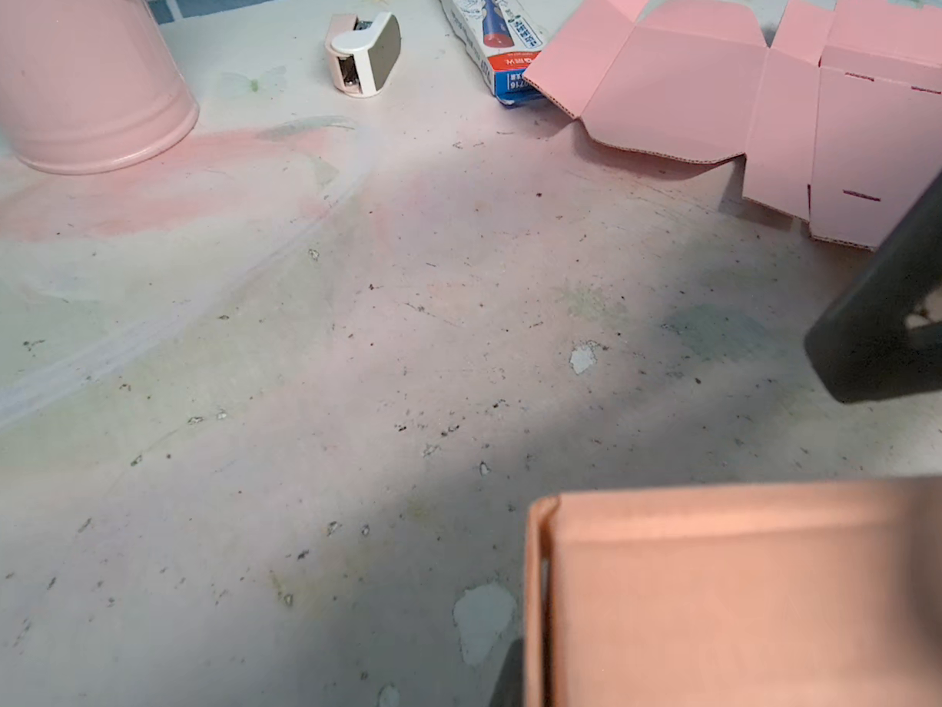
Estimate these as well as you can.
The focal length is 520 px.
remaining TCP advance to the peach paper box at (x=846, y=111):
31.3 centimetres
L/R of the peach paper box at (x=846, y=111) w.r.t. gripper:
right
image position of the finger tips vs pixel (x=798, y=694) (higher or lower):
higher
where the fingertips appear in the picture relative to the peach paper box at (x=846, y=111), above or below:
below
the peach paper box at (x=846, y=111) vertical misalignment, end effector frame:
7.2 centimetres up
